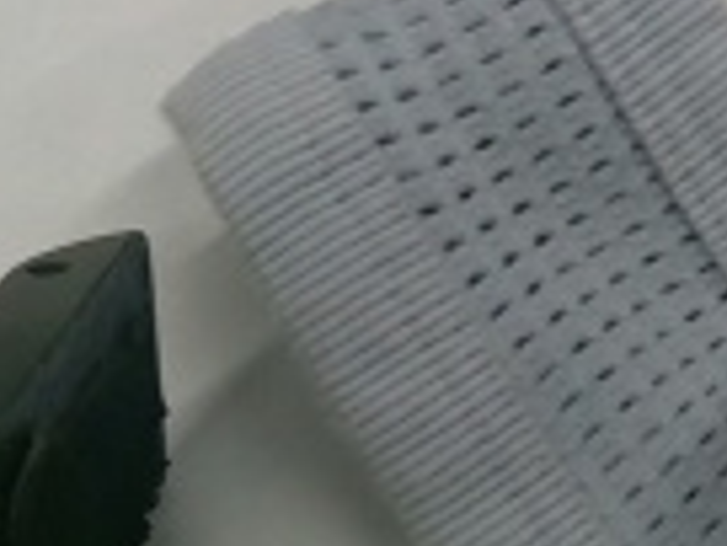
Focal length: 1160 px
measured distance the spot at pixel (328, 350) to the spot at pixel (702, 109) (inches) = 1.6
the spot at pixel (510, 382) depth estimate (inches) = 3.7
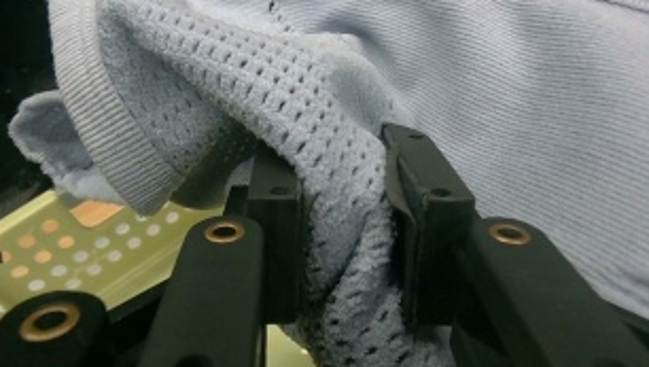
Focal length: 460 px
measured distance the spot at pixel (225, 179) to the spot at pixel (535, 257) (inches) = 3.7
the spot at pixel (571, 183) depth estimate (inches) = 4.6
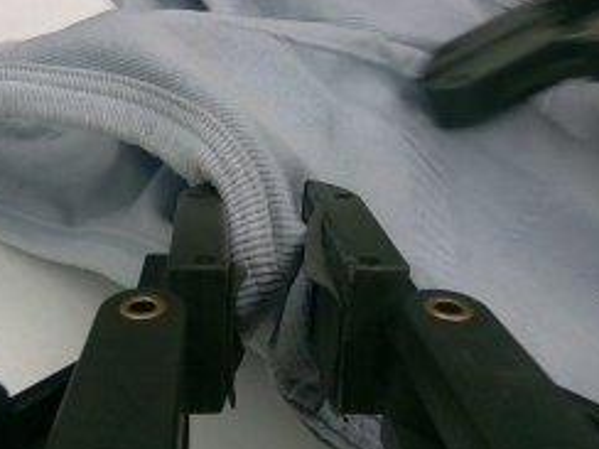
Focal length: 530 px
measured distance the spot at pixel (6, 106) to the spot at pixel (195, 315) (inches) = 2.7
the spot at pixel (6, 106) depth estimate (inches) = 4.3
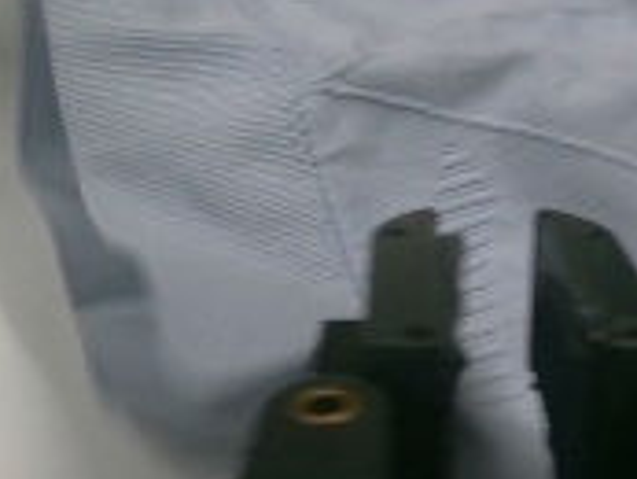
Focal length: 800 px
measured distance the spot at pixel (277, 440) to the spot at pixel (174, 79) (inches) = 6.3
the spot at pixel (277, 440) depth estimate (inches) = 2.6
